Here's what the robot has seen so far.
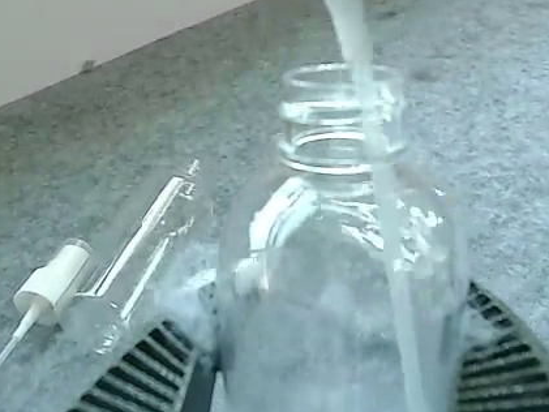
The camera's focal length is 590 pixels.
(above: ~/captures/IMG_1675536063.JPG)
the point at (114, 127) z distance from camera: 15.8 inches
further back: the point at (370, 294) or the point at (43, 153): the point at (43, 153)
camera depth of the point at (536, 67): 15.8 inches
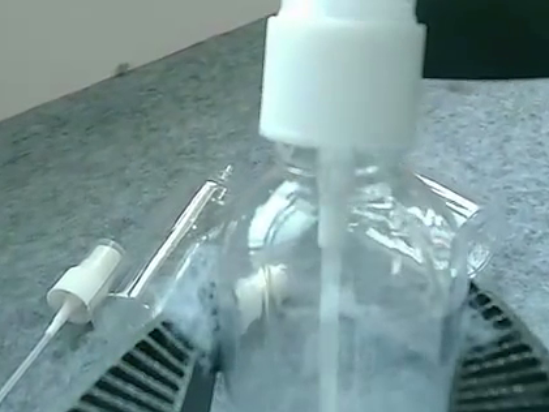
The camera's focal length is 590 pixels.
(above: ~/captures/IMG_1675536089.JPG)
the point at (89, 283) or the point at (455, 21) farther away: the point at (89, 283)
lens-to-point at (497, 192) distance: 12.5 inches
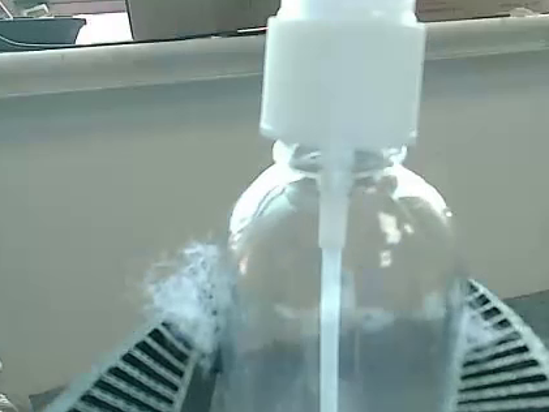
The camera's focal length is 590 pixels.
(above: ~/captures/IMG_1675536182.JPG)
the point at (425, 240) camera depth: 4.0 inches
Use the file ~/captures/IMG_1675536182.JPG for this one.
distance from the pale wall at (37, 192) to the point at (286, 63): 15.4 inches
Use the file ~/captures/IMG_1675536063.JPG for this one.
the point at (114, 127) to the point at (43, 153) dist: 1.9 inches
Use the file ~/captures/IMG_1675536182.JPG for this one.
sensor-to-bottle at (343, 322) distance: 3.8 inches
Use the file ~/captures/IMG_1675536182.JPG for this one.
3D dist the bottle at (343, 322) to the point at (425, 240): 0.8 inches
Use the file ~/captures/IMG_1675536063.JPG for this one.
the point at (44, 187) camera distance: 14.1 inches
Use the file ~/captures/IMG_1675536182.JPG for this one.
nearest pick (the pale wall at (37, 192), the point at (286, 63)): the point at (286, 63)
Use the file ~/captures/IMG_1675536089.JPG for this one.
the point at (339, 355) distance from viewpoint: 3.6 inches
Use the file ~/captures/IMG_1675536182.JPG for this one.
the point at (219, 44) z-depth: 16.4 inches
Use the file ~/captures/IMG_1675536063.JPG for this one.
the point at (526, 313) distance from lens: 9.8 inches
